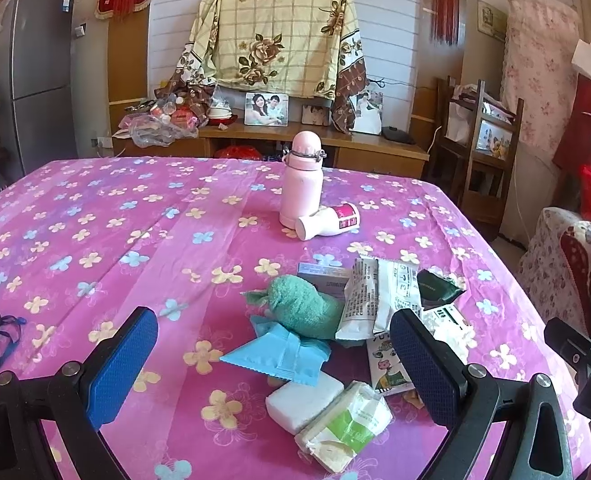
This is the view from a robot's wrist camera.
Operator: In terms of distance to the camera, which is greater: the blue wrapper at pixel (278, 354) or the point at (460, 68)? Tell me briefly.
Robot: I'd go with the point at (460, 68).
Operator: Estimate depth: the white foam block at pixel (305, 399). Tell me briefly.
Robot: Somewhere near 20.2 centimeters.
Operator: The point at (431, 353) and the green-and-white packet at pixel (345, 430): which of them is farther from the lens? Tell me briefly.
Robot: That's the green-and-white packet at pixel (345, 430).
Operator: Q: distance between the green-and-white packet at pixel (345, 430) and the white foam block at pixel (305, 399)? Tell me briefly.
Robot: Just about 4.4 centimeters.
